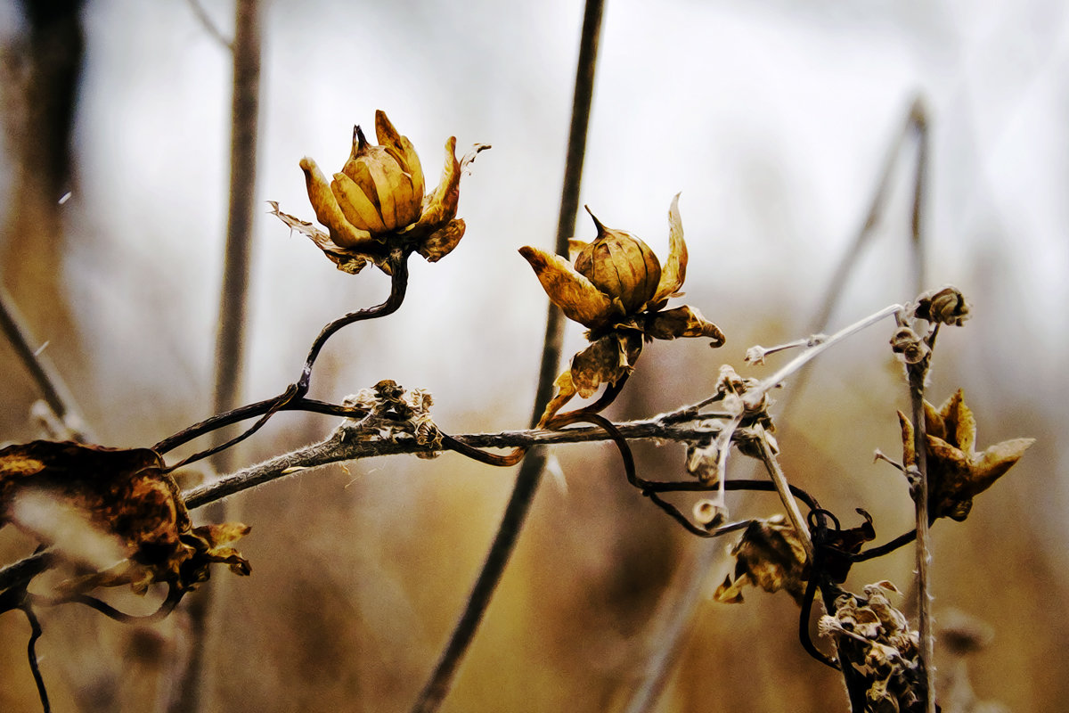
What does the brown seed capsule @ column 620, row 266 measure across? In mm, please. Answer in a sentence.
The width of the brown seed capsule @ column 620, row 266 is 7 mm.
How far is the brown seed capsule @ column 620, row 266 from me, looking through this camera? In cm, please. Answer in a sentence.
From the lens, the brown seed capsule @ column 620, row 266 is about 7.5 cm away.
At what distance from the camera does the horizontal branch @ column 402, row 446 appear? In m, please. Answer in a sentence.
The horizontal branch @ column 402, row 446 has a depth from the camera of 0.078 m.
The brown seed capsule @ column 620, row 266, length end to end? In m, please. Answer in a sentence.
The real-world length of the brown seed capsule @ column 620, row 266 comes to approximately 0.012 m.
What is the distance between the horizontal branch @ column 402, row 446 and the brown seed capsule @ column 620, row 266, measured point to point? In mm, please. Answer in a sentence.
The brown seed capsule @ column 620, row 266 lies at a distance from the horizontal branch @ column 402, row 446 of about 32 mm.
